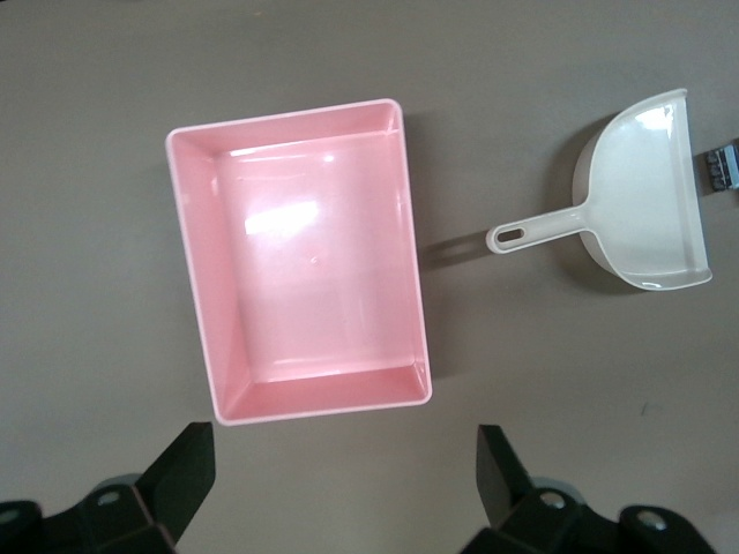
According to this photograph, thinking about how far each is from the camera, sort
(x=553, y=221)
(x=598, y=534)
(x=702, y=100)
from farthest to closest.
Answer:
(x=702, y=100)
(x=553, y=221)
(x=598, y=534)

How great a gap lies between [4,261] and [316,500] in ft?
1.682

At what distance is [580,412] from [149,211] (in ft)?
2.014

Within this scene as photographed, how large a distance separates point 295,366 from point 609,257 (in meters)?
0.423

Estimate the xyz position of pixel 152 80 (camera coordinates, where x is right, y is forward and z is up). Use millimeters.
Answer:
(-268, 541, 246)

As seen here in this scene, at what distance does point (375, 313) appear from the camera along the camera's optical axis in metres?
0.573

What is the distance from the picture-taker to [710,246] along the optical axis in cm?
56.2

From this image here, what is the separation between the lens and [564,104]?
54.3cm

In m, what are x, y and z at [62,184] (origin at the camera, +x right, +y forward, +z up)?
(-0.389, 0.556, 0.123)

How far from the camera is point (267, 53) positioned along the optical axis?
537 mm

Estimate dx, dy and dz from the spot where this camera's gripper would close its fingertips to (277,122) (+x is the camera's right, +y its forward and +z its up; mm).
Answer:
(-90, 307, 230)

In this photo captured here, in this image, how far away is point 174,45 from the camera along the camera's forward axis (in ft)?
1.759

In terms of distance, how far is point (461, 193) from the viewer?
55.5cm

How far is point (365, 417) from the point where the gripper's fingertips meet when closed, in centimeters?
44.2

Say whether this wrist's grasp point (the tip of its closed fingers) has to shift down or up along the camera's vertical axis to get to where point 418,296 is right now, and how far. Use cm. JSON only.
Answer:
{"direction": "up", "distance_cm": 4.7}

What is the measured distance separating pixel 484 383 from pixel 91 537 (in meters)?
0.539

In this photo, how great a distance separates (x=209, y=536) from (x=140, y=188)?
0.476m

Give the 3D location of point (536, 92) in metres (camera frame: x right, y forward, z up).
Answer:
(0.199, 0.541, 0.230)

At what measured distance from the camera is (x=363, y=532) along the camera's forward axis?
610 mm

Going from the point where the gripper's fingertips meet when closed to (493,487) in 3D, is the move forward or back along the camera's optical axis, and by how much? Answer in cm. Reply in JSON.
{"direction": "back", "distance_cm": 3.7}

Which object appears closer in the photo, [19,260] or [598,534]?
[598,534]

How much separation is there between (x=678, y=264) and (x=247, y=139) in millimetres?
552

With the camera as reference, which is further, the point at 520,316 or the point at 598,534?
the point at 520,316

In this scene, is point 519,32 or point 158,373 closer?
point 519,32

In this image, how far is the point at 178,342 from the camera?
1.903 feet

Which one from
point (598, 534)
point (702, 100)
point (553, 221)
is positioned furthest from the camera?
point (702, 100)

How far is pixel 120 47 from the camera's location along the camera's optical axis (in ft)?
1.761
